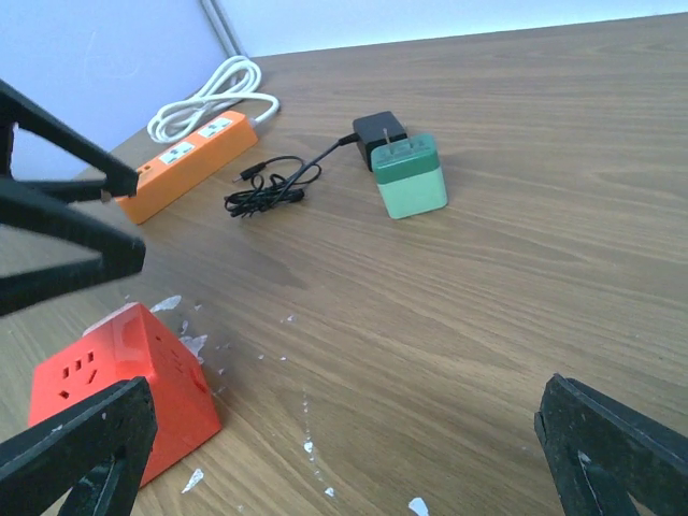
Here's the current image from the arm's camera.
A speaker who always confuses left and right asks for 'the left one' of the orange power strip at x=191, y=160 and the black adapter at x=376, y=129 in this picture. Which do they actually want, the black adapter at x=376, y=129 or the orange power strip at x=191, y=160? Return JSON.
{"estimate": "the black adapter"}
Looking from the camera, on which side of the orange power strip at x=191, y=160 would you fail to find the green plug at x=406, y=169, left or right? Return JSON.
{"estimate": "left"}
Suppose you skip the orange power strip at x=191, y=160 except when it is farther from the camera than the green plug at x=406, y=169. Do you skip the orange power strip at x=191, y=160? Return JSON.
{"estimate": "no"}
